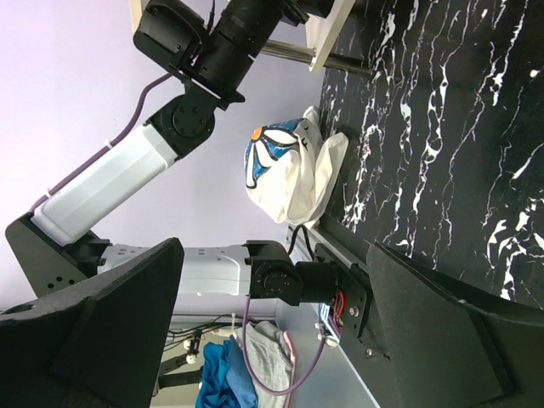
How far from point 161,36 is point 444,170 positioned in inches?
12.59

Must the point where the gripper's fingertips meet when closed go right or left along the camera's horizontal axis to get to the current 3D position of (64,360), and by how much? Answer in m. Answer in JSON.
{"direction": "left", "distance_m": 0.042}

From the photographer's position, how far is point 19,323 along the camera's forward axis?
0.059 metres

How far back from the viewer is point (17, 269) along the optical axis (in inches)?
27.93

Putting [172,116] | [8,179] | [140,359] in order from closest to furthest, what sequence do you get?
1. [140,359]
2. [172,116]
3. [8,179]

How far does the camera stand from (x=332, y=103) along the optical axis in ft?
2.061

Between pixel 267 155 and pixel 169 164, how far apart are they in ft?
0.896

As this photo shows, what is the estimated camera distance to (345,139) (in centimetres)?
54.5

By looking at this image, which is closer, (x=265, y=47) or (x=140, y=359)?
(x=140, y=359)

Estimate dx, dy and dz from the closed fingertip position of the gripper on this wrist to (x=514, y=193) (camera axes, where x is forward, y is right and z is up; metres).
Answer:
(0.103, 0.185, 0.030)

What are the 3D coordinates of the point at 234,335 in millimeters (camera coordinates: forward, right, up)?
(831, -103, -320)

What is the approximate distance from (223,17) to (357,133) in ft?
0.856

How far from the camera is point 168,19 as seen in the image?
0.339 metres

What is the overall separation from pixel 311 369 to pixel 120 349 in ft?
1.719

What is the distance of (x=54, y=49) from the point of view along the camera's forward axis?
0.616 m

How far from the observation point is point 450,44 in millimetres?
336

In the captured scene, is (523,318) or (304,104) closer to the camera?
(523,318)

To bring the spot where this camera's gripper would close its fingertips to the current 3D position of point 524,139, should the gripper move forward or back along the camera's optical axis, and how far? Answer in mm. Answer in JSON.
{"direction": "forward", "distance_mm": 99}

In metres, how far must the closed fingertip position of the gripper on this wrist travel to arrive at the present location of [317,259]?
0.436

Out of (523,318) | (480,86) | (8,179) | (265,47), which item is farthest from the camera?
(8,179)

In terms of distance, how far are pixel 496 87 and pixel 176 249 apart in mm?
290

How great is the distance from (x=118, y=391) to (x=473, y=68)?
0.358m

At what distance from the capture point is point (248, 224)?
791 millimetres

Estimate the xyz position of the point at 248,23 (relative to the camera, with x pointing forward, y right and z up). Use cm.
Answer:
(35.0, -2.8, 19.5)

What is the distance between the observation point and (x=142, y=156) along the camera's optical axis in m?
0.378

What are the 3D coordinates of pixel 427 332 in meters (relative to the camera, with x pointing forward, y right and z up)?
(0.091, 0.042, -0.034)
